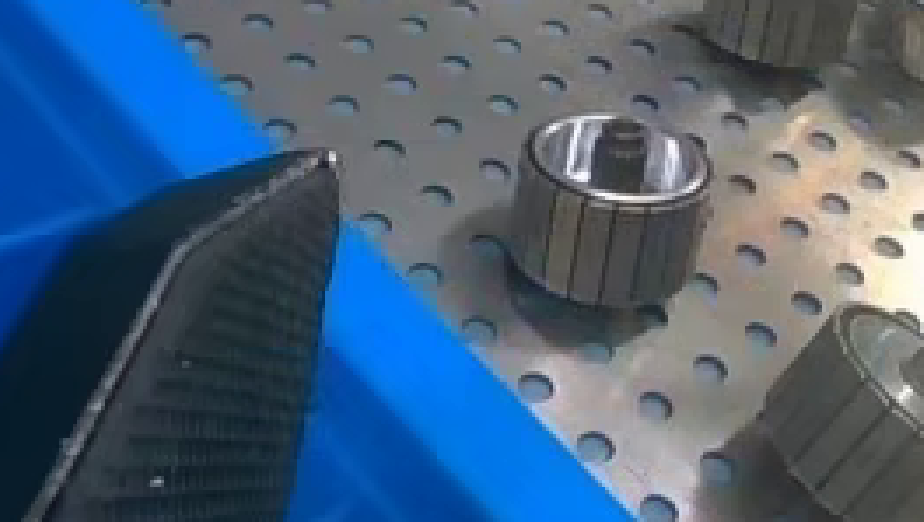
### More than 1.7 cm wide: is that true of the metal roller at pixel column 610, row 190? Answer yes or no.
yes

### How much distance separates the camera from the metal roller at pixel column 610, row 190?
24.2 cm

